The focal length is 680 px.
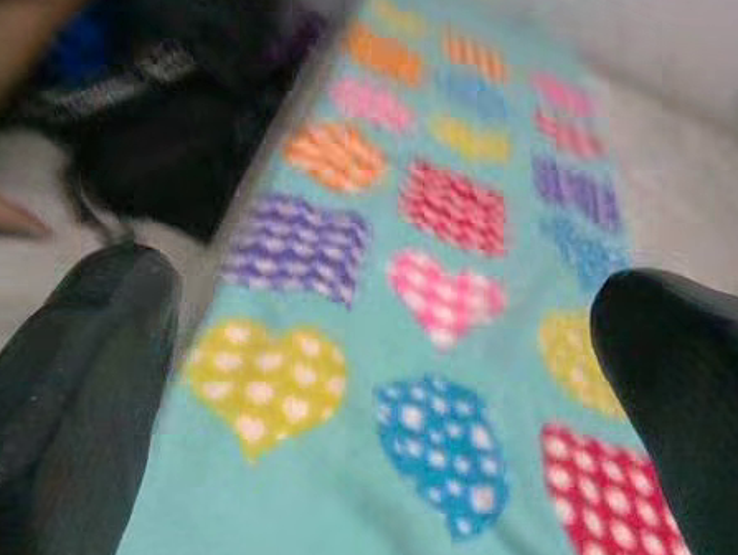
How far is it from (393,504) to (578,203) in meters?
0.602

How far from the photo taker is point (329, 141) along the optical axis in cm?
80.1

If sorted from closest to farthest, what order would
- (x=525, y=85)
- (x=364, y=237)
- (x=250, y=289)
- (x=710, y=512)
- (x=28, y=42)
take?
(x=710, y=512) → (x=250, y=289) → (x=364, y=237) → (x=28, y=42) → (x=525, y=85)

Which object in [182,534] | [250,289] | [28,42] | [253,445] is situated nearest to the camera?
[182,534]

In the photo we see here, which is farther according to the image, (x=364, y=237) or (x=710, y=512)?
(x=364, y=237)

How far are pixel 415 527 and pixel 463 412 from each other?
12.5 centimetres

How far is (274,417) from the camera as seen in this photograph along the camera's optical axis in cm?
49.2

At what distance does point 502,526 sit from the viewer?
1.671ft

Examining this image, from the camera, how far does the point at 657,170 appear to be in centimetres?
116.7

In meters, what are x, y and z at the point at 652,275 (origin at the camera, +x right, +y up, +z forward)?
(0.041, 0.000, 0.097)

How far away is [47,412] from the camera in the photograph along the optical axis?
61mm

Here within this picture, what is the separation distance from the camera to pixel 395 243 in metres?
0.711

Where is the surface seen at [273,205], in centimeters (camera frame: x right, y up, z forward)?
(-9.5, 7.2, 67.4)

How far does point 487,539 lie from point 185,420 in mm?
232

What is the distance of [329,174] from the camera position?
0.752 metres

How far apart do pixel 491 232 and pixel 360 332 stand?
28.0 cm

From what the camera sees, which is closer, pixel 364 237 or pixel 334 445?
pixel 334 445

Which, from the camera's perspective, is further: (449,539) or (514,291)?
(514,291)

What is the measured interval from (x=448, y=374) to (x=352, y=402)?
11.3cm

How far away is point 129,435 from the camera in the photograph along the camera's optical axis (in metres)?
0.081

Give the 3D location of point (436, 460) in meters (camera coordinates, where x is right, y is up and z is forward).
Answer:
(0.053, -0.141, 0.529)

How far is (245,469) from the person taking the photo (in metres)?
0.456

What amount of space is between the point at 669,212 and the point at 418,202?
495 millimetres
